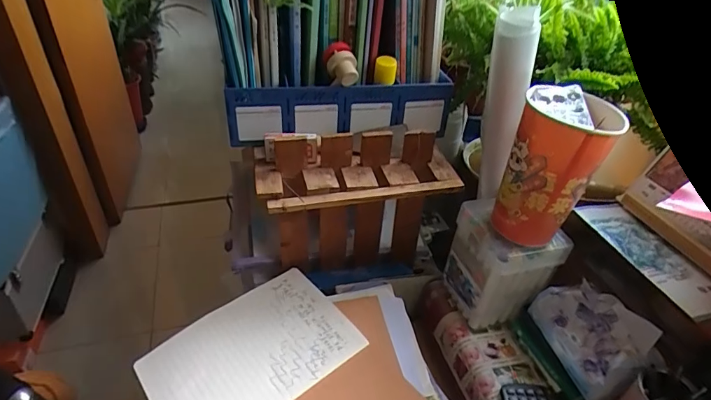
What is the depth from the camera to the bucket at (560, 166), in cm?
54.6
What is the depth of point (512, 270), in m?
0.593
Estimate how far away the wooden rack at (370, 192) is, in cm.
63.8
